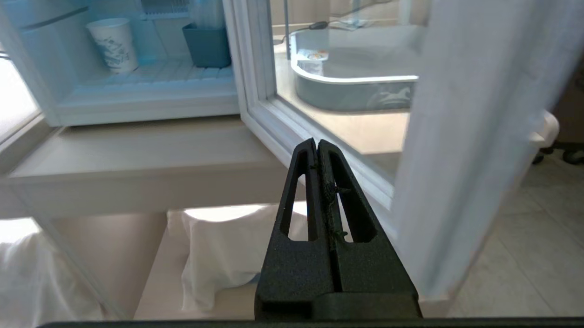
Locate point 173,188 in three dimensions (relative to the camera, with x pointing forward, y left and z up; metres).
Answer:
(0.474, 0.185, -0.038)

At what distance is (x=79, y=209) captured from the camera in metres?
0.501

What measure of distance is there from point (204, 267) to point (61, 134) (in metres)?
0.428

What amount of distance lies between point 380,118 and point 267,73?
216 millimetres

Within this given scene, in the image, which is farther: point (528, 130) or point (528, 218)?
point (528, 218)

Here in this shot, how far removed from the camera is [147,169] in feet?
1.466

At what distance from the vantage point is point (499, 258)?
4.292 ft

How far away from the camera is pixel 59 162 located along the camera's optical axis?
464mm

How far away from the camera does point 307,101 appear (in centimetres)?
57.4

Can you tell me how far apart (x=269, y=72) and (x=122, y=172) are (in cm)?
26.2

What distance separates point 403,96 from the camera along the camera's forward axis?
53.6 centimetres

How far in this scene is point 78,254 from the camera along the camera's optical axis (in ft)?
1.967

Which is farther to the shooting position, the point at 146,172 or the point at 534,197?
the point at 534,197

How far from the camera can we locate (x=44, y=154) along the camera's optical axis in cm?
48.4

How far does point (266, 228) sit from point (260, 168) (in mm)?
299

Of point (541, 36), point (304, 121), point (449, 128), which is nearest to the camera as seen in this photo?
point (541, 36)

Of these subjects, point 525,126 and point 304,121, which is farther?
point 304,121

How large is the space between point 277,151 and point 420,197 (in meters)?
0.232

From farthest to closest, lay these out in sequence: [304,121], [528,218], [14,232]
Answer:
[528,218], [14,232], [304,121]

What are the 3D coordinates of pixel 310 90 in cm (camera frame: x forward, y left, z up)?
(56.1, -3.4, 13.5)

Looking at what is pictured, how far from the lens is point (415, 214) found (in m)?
0.219

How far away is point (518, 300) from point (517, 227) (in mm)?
395

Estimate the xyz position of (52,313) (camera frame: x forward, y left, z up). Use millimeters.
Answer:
(743, 594, -372)
